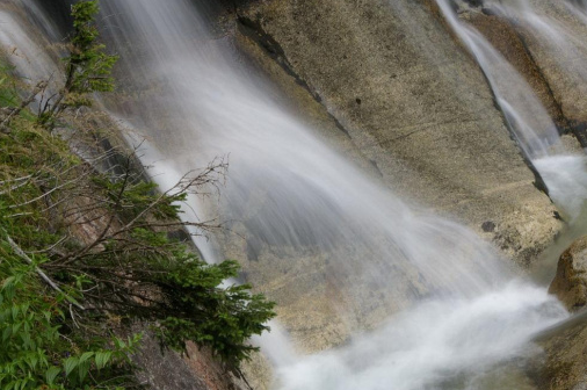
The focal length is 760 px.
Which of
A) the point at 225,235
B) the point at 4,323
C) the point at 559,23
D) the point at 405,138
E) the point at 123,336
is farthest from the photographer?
the point at 559,23

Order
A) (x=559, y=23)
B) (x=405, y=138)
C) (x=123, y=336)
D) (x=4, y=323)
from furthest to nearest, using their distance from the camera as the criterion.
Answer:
(x=559, y=23)
(x=405, y=138)
(x=123, y=336)
(x=4, y=323)

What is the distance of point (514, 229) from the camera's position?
901 centimetres

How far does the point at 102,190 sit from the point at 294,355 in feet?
11.9

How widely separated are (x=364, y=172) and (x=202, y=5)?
11.0 ft

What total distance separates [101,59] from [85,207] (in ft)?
3.16

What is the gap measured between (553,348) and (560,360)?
0.27m

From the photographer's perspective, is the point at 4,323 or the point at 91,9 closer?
the point at 4,323

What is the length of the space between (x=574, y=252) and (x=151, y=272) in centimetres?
543

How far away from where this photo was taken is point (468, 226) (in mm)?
8983

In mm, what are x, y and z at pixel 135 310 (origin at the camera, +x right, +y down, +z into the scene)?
(-775, 565, 3742)

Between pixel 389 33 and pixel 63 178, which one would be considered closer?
pixel 63 178

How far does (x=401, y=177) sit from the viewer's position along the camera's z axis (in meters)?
9.42

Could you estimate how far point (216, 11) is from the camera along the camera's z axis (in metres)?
10.5

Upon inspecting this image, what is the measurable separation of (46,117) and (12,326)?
1.86m

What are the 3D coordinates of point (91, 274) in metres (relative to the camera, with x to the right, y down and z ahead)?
(-0.98, 0.38, 3.69)

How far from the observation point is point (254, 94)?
9.88 m

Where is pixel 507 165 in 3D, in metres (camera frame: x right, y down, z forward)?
(2.74, -0.38, 9.68)

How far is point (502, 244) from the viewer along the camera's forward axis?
29.1 feet

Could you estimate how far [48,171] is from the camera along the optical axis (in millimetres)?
3862

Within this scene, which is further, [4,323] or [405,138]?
[405,138]

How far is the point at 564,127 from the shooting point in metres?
12.1

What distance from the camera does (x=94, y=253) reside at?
3745 millimetres
